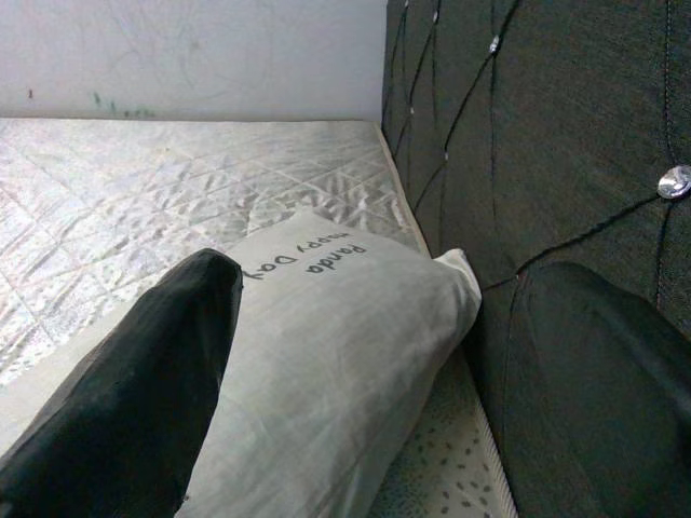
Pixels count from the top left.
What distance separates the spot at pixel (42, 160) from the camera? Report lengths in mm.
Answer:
1013
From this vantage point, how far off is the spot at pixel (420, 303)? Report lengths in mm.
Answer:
446
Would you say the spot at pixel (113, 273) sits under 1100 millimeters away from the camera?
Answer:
yep
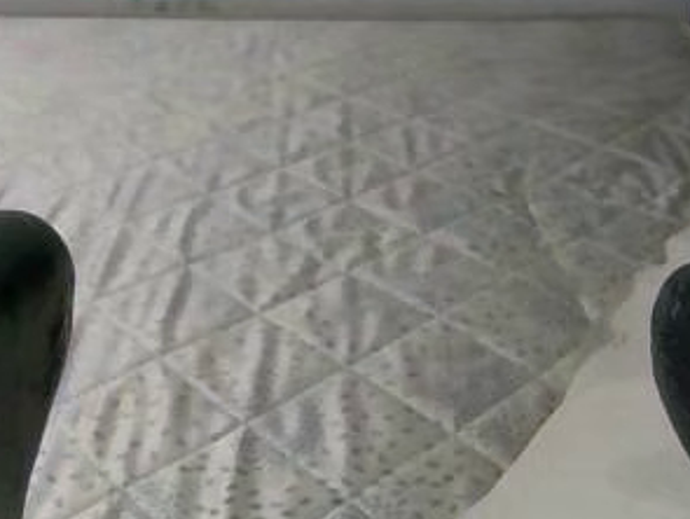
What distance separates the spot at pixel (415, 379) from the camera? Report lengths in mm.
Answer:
678
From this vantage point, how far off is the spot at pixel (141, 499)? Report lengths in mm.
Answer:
574
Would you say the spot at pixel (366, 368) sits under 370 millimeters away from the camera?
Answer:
nope
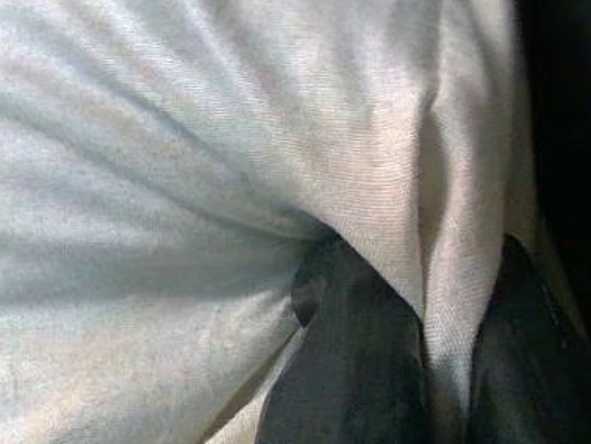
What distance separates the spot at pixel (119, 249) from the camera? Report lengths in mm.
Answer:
95
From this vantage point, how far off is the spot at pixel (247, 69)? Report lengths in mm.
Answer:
83
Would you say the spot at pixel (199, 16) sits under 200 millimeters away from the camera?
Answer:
yep
